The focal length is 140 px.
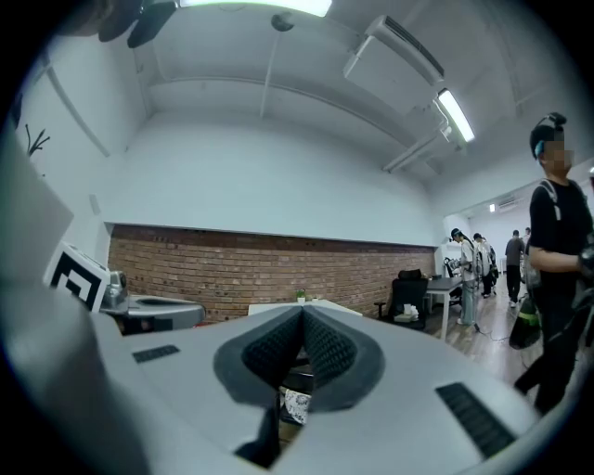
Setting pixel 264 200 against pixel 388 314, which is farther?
pixel 388 314

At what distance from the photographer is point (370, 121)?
5.264ft

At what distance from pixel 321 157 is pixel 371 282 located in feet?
6.051

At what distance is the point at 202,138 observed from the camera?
124.7 cm

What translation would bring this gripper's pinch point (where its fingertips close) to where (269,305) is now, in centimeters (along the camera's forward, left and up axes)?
(110.7, 28.9, -59.3)

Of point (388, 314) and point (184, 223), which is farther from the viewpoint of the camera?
point (388, 314)

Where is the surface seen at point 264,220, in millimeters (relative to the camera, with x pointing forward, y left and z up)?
(1311, 349, 160)

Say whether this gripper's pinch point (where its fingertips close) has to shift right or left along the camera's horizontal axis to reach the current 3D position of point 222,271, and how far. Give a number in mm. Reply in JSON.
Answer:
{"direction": "left", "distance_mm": 746}

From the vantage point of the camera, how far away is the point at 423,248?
2393 millimetres

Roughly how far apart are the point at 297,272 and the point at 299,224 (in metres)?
0.499

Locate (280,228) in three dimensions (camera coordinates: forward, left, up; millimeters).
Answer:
(1347, 200, 80)

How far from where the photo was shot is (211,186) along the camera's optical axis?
47.10 inches

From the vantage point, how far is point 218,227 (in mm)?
1153

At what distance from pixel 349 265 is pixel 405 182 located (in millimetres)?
2292

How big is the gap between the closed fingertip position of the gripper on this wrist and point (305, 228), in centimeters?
133.6

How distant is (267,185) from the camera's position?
1.397 metres

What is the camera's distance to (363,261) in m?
1.761

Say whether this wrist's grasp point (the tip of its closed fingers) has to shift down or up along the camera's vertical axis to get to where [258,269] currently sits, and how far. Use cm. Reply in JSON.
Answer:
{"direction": "down", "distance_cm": 27.0}

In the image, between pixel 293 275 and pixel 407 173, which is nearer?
pixel 293 275

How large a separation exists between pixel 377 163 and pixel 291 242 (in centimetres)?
214.4

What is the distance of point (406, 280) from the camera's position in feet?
5.599

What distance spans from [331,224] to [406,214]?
1662 mm

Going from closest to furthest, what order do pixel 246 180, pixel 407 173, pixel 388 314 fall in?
pixel 246 180, pixel 388 314, pixel 407 173

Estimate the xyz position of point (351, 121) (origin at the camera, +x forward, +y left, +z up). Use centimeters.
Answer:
(173.6, -77.6, 178.6)

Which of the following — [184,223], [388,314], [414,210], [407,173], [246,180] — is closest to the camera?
[184,223]

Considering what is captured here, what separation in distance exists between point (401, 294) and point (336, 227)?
1.347 metres

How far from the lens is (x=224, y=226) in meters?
1.172
